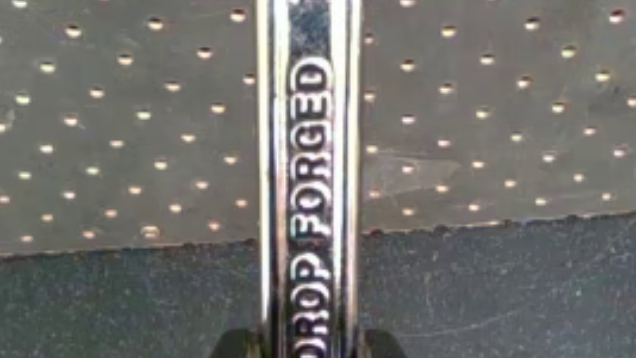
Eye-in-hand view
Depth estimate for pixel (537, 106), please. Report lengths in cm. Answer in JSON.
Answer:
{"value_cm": 27.1}
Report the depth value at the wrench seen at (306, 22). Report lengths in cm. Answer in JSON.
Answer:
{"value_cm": 7.5}
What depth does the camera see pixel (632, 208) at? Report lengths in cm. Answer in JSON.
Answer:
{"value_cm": 31.8}
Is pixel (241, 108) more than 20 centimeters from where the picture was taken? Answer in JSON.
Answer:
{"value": true}
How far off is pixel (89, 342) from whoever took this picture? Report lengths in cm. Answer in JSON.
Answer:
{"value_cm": 31.0}
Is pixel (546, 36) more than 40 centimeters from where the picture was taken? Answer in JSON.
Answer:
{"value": false}
